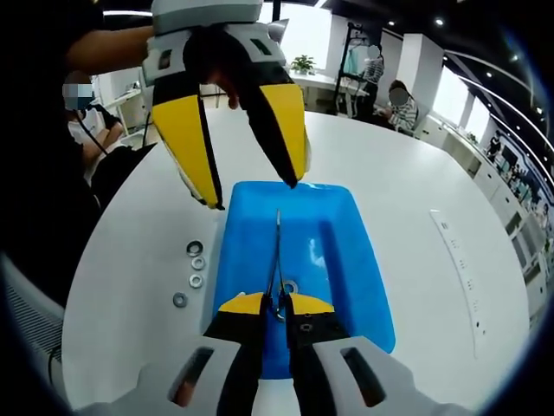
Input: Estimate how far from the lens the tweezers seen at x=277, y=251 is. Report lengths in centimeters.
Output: roughly 18.4 cm
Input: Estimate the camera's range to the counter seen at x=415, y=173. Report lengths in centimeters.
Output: roughly 35.1 cm
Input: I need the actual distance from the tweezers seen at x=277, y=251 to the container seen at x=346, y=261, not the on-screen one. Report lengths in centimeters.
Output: roughly 7.1 cm
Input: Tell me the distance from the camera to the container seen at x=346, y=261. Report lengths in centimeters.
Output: roughly 16.8 cm
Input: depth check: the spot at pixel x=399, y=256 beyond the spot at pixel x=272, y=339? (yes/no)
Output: yes
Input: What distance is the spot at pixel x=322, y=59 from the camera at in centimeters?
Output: roughly 276.8 cm
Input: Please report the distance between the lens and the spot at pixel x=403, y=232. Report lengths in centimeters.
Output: roughly 22.1 cm
